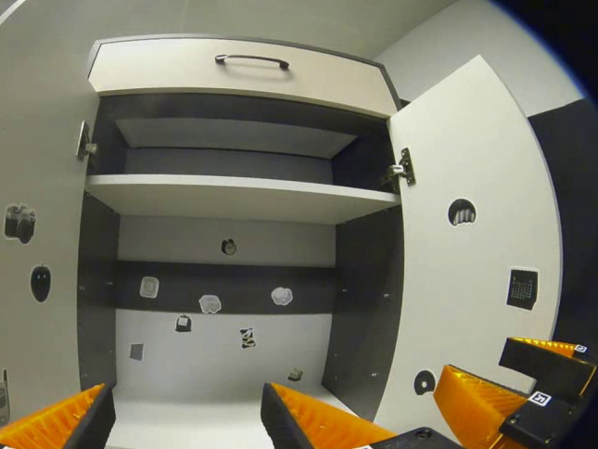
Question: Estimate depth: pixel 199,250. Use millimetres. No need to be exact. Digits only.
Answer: 575

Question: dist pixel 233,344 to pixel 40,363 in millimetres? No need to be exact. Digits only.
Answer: 427

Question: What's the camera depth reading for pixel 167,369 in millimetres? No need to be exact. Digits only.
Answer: 515

